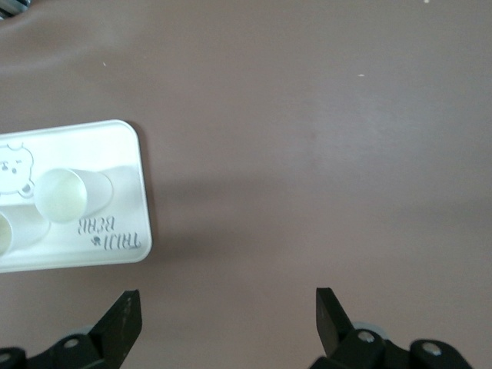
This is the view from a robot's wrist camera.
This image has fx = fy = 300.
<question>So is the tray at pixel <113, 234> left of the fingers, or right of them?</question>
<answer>left</answer>
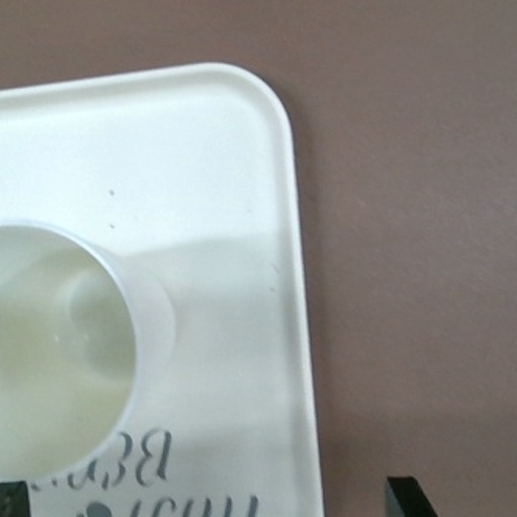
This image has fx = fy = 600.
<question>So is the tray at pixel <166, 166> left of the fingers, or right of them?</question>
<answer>left</answer>
